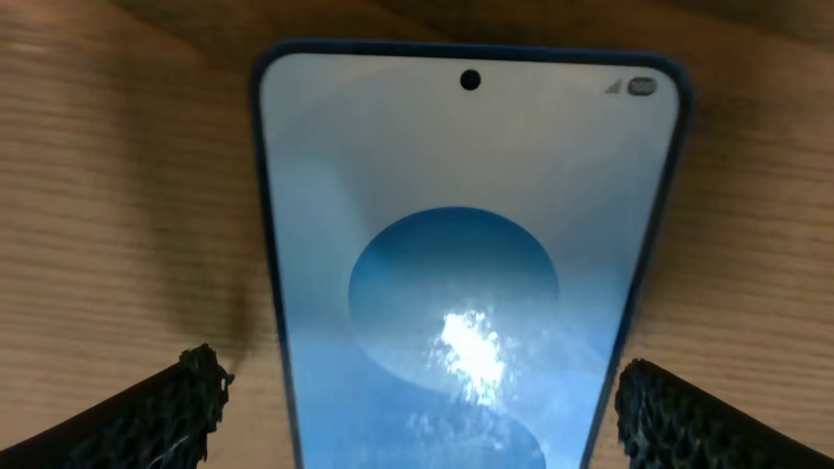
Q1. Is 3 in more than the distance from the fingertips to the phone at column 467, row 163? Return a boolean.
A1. True

